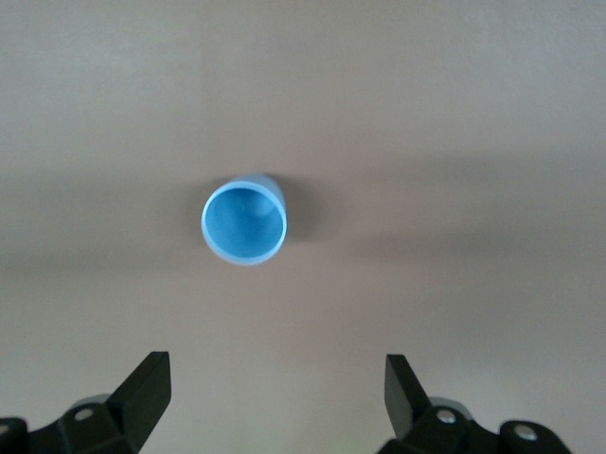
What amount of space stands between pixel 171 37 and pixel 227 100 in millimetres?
84

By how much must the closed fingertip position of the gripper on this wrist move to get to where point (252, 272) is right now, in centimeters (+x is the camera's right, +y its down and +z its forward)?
(-5.8, -0.2, 31.3)

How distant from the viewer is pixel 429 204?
0.448 meters

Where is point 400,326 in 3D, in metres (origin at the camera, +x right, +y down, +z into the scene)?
(0.131, 0.136, 0.506)

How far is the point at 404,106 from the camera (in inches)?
16.10

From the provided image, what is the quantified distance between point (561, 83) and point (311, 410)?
538 mm

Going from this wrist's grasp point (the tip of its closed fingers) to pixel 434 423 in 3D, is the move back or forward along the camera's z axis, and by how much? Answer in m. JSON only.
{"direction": "back", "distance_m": 0.063}

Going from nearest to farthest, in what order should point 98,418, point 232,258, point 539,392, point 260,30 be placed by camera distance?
point 98,418
point 232,258
point 260,30
point 539,392

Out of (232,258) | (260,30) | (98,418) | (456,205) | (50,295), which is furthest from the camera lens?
(50,295)

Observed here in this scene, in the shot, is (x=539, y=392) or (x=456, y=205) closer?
(x=456, y=205)

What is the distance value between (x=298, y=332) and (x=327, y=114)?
0.291 m

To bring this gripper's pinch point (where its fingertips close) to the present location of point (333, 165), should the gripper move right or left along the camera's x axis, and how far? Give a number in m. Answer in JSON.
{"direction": "right", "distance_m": 0.044}

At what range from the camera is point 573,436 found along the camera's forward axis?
576 millimetres

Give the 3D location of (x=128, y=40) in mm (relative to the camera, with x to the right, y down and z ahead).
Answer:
(-188, -200, 384)

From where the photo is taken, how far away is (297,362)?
525 millimetres

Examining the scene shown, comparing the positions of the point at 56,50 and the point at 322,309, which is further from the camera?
the point at 322,309

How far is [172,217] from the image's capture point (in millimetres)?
451

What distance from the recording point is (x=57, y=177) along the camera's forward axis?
1.419ft

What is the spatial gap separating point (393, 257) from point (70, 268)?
0.419m

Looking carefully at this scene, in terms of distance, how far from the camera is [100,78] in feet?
1.302

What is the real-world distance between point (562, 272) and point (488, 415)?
25.2 centimetres

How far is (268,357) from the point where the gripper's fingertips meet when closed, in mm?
381

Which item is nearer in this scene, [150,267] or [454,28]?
[454,28]

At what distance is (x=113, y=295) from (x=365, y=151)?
37.7 cm

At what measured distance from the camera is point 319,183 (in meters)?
0.438

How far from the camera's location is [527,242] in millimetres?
465

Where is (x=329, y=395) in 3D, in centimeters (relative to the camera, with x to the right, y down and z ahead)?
(3.5, 25.1, 54.6)
